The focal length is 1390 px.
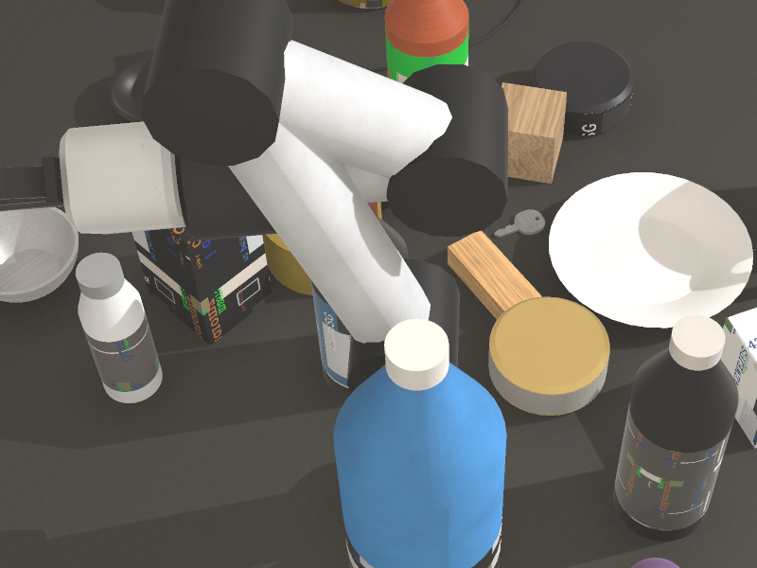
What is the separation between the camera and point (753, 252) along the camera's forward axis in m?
1.067

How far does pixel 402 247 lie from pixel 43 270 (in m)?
0.324

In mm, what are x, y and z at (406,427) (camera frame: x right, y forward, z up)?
(13, 660, -68)

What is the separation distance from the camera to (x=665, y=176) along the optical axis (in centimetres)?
109.3

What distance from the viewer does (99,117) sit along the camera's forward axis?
3.899 ft

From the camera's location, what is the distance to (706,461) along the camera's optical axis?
2.769ft

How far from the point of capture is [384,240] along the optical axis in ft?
2.397

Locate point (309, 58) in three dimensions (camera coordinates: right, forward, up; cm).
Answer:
(-3.2, 64.9, 10.6)

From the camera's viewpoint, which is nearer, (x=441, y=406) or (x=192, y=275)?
(x=441, y=406)

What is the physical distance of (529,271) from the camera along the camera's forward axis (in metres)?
1.065

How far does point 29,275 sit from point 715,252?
529 mm

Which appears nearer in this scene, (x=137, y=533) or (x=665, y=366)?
(x=665, y=366)

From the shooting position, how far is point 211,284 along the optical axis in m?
0.989

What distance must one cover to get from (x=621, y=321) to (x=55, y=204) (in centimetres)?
43.8

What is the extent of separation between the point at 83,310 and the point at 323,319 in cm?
16.1

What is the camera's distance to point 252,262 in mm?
1012

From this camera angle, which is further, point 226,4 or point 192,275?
point 192,275
